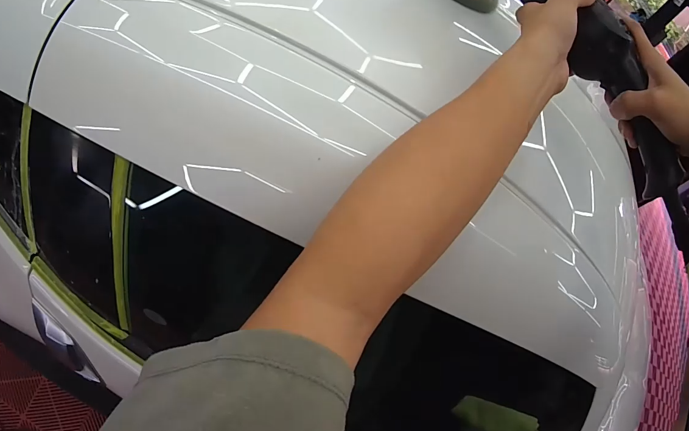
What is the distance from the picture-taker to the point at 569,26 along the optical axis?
0.226 m

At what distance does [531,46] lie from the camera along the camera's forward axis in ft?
0.719

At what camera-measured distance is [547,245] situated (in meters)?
0.399

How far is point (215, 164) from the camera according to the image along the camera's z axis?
0.272m

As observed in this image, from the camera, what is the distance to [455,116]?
20.2cm

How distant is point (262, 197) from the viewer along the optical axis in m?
0.280

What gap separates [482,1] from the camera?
0.390m

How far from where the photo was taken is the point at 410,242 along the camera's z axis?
0.582 ft
